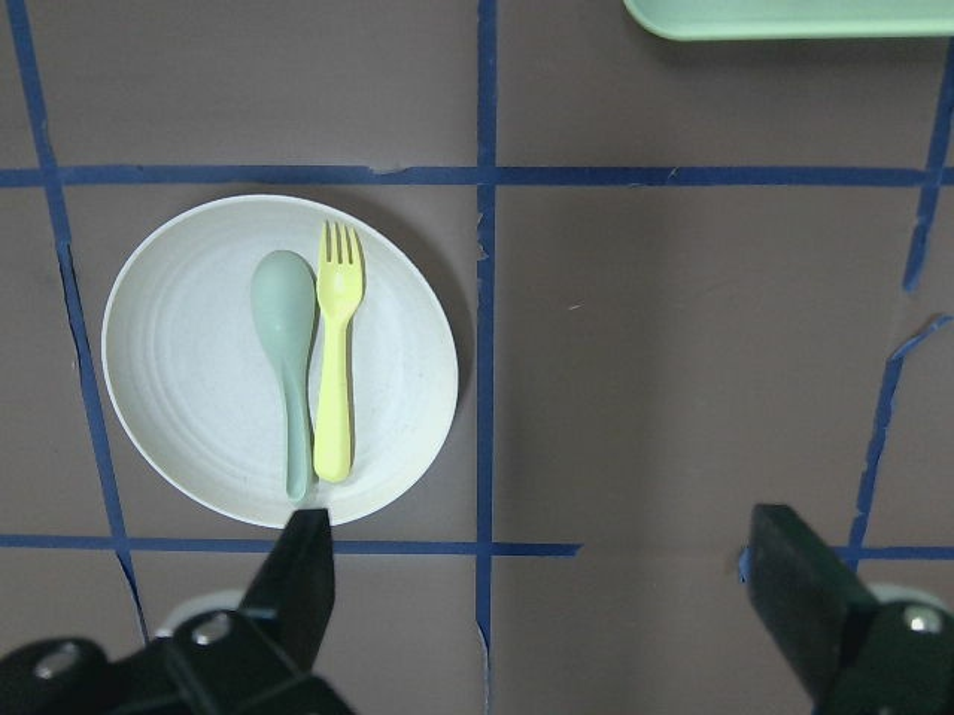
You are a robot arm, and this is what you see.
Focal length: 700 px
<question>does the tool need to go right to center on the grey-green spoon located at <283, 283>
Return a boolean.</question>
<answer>false</answer>
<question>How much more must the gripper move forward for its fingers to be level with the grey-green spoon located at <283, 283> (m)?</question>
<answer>0.242</answer>
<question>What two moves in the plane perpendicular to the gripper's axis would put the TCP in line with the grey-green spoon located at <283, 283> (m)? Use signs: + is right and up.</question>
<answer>-0.132, 0.029</answer>
